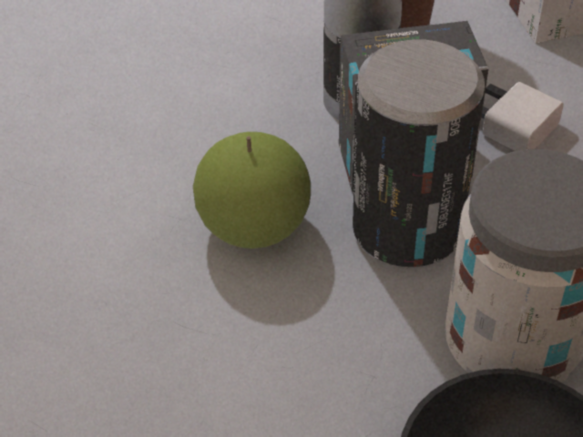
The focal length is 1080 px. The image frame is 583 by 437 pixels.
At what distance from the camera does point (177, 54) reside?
2.509 feet

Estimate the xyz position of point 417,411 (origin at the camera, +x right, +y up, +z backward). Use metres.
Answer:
(0.062, -0.095, -0.527)

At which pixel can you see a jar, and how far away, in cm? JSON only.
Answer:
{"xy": [520, 267], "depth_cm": 49.7}

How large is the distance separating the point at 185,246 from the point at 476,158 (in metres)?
0.195

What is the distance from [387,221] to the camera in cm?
60.0

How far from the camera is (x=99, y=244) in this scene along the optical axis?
647mm

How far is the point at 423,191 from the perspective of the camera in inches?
22.70

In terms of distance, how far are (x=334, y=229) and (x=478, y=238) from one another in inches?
5.97

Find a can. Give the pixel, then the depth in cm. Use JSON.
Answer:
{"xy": [414, 150], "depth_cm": 55.4}

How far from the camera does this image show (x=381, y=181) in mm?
581

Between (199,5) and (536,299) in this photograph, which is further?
(199,5)

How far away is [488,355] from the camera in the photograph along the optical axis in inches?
21.66

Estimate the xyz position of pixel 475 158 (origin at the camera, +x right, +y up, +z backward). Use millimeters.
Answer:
(118, 38, -689)

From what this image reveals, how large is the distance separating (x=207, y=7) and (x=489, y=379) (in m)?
0.386

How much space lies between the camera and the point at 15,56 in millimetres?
766

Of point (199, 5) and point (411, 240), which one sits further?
point (199, 5)

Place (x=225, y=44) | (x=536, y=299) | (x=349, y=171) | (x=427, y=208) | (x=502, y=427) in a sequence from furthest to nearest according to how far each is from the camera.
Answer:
(x=225, y=44), (x=349, y=171), (x=427, y=208), (x=502, y=427), (x=536, y=299)

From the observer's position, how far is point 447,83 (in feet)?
1.818

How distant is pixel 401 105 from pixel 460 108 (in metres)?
0.030
